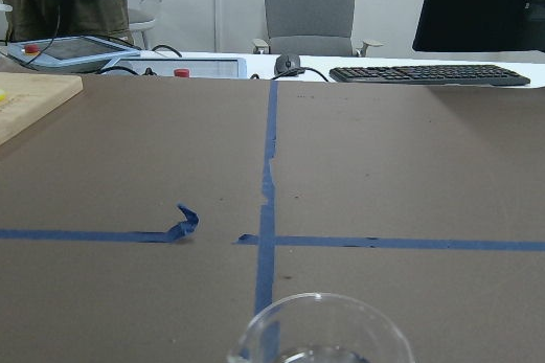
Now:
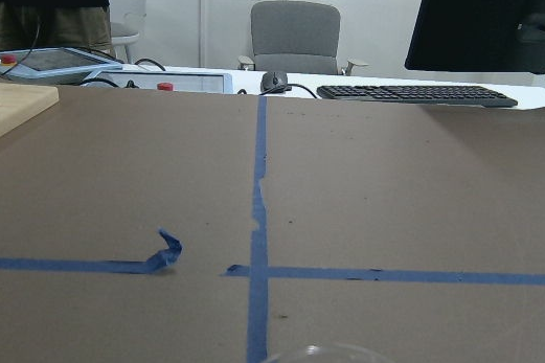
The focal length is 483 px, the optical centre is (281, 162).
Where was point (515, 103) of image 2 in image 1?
[527, 81]
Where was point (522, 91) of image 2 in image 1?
[536, 69]
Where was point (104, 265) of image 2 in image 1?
[130, 235]
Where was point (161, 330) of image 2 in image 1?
[181, 288]
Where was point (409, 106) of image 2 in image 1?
[416, 87]
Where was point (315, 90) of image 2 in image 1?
[327, 72]
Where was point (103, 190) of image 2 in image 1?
[127, 171]
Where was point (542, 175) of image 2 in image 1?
[539, 151]
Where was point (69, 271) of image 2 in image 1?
[101, 241]
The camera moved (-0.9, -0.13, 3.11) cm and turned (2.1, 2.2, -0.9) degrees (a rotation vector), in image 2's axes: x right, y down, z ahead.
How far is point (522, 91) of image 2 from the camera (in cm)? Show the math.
Match in image 1: (536, 69)
Lens distortion: small
With the camera's turn undone = (536, 69) rotated by (-2.1, -2.2, 0.9) degrees = (513, 93)
Shift in x = 513 − 522 = -9 px, too small to triangulate
Depth by eye ≈ 129.0 cm
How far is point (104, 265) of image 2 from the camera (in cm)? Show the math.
Match in image 1: (130, 235)
Lens distortion: small
With the camera's turn undone = (130, 235) rotated by (-2.1, -2.2, 0.9) degrees = (107, 252)
Shift in y = 252 − 265 = -13 px
Pixels from centre = 252 − 162 = 90 px
Depth = (focal length × move down − pixels from centre × move ahead) / shift = (483 × (-0.13) − 90 × 3.11) / (-13) = (-62.79 − 279.9) / (-13) = -342.69 / (-13) = 26.4 cm
